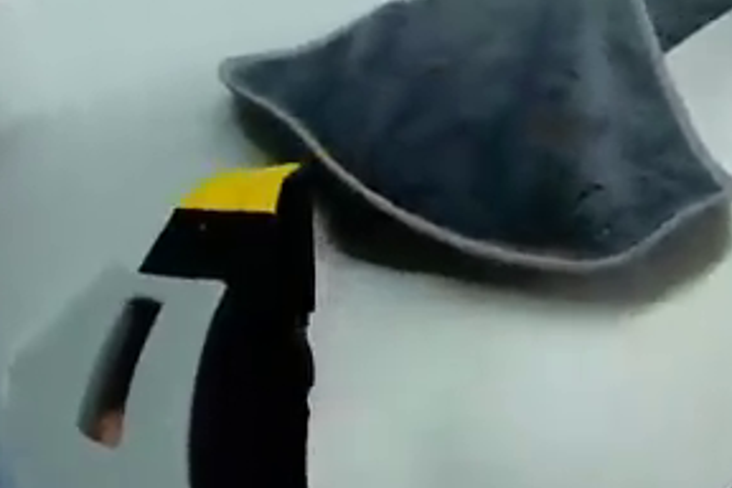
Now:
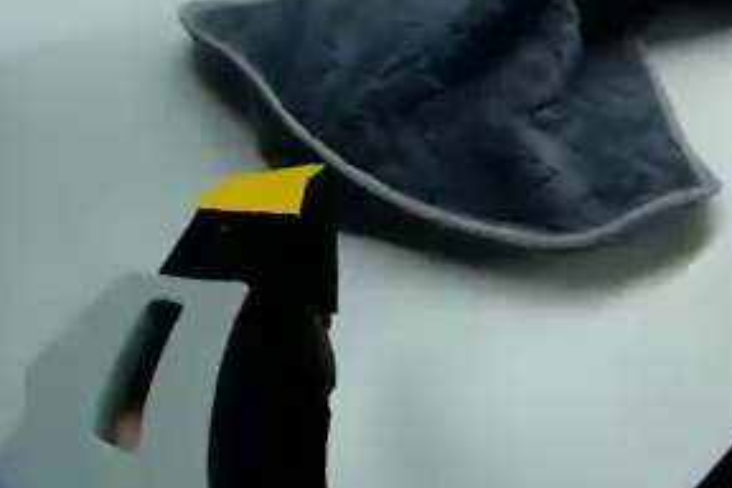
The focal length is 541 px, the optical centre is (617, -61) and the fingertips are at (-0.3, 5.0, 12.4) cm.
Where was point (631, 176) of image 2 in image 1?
[655, 193]
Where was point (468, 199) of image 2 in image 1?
[503, 228]
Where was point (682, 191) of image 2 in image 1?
[703, 201]
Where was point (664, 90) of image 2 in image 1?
[684, 106]
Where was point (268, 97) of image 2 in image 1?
[311, 146]
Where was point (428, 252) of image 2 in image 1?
[468, 283]
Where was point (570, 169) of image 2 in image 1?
[597, 192]
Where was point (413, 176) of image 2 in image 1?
[450, 211]
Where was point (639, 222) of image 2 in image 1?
[664, 237]
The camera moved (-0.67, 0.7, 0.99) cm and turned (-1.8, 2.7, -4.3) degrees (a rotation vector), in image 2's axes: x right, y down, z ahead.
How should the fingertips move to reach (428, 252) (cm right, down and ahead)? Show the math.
Match in image 1: (468, 283)
Lens distortion: too large to triangulate
Depth ≈ 15.8 cm
Right of the camera ≈ -6.6 cm
Down from the camera ≈ 11.0 cm
From the fingertips = (right, down, depth) - fingertips = (-6.6, 11.0, 15.8) - (-0.3, 5.0, 12.4) = (-6.3, 6.0, 3.4) cm
Between the fingers? no
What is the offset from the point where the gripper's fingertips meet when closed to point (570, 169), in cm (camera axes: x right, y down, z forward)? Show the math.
Match in image 1: (597, 192)
Lens distortion: too large to triangulate
Depth ≈ 19.9 cm
Right of the camera ≈ -1.8 cm
Down from the camera ≈ 9.0 cm
From the fingertips = (right, down, depth) - fingertips = (-1.8, 9.0, 19.9) - (-0.3, 5.0, 12.4) = (-1.5, 4.0, 7.5) cm
Between the fingers? no
